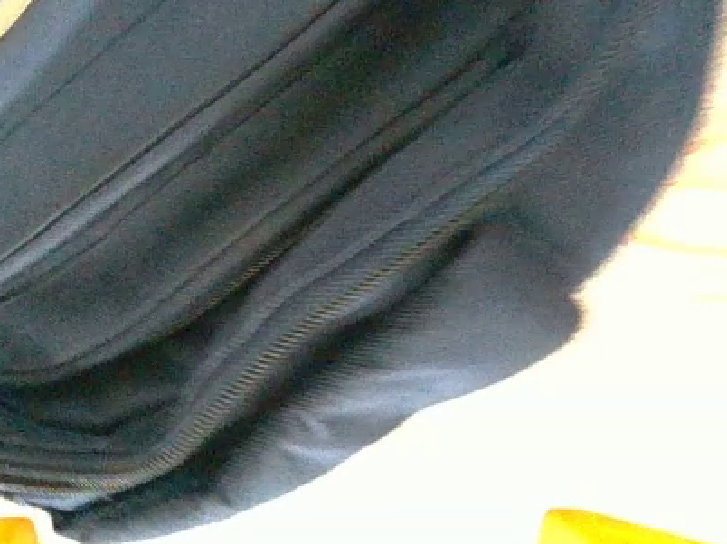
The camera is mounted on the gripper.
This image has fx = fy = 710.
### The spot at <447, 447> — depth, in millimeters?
214

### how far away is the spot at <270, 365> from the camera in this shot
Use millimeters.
138

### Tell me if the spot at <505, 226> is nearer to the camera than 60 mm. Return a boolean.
false

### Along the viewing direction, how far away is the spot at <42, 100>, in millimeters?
158

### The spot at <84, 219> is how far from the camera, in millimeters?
170

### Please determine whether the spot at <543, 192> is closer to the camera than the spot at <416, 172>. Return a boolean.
false

